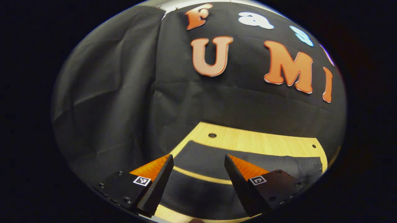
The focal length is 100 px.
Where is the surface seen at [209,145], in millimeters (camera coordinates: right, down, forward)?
(51, 185, 475)

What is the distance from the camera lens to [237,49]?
0.434m

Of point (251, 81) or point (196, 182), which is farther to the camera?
point (251, 81)

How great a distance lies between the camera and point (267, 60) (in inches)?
14.89

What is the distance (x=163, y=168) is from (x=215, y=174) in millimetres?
281

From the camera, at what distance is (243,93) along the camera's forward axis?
566mm

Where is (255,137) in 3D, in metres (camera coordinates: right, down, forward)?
(0.355, 0.168, 0.531)

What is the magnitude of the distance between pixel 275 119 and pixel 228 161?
0.599 metres

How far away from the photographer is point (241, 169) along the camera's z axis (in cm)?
10.4

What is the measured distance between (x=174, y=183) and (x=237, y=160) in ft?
0.904

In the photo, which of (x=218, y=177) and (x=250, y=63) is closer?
(x=218, y=177)

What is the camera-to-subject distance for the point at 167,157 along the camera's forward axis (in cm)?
14.0

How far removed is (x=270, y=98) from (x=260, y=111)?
4.79 inches

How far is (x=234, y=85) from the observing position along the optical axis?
0.563m

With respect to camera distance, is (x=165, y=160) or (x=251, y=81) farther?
(x=251, y=81)

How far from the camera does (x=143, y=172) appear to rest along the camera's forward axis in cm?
9.1

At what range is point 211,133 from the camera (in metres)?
0.585
